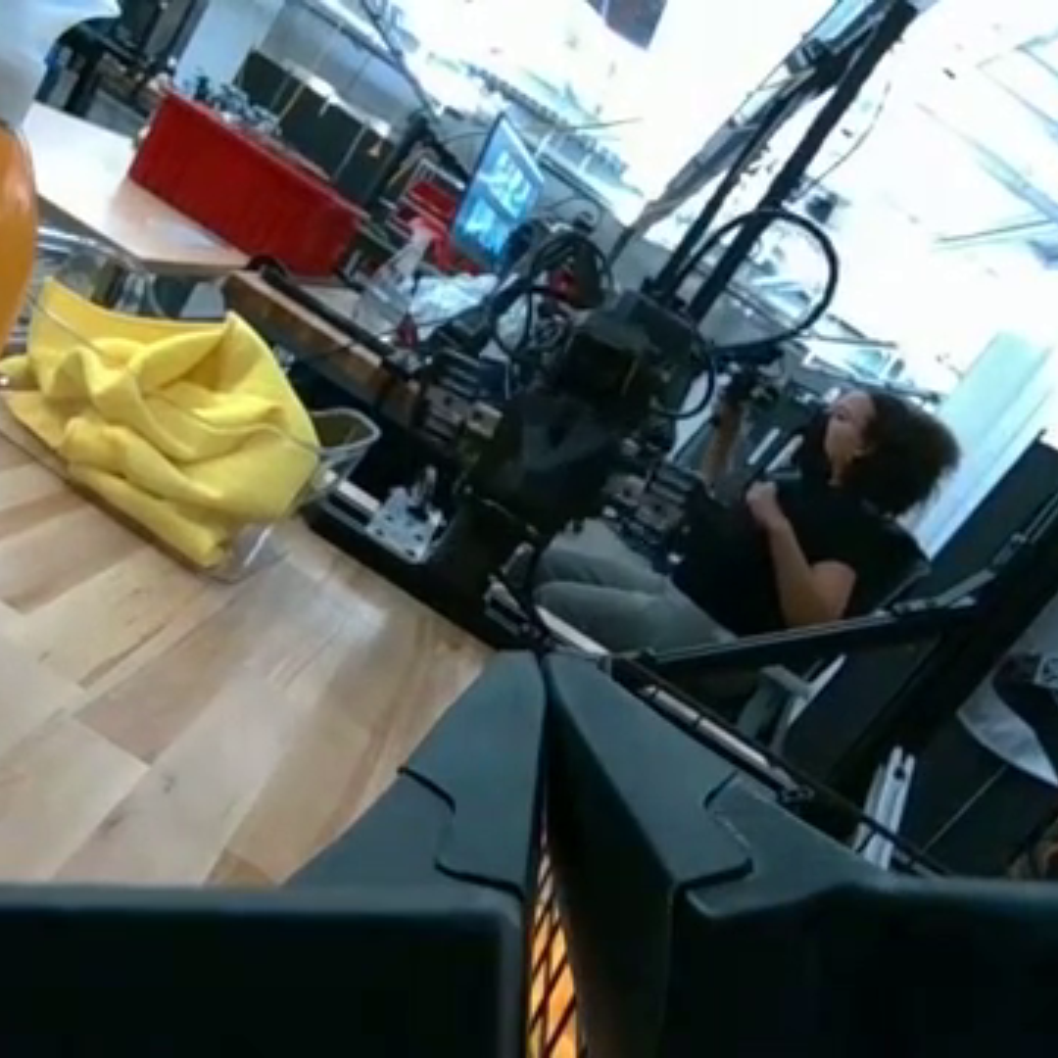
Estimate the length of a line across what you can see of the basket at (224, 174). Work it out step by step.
Physical span: about 53.1 cm
Opposite edges: (148, 127), (343, 253)
Apparent span = sqrt((343 - 148)^2 + (253 - 127)^2) = 232 px
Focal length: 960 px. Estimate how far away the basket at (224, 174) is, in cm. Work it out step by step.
Distance from the camera = focal length * physical span / apparent span = 960 * 53.1 / 232 = 219.7 cm
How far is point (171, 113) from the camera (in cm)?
217.0
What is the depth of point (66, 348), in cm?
63.9
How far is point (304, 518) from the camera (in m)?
0.780
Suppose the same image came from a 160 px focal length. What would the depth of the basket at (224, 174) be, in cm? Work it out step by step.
Distance from the camera = focal length * physical span / apparent span = 160 * 53.1 / 232 = 36.6 cm
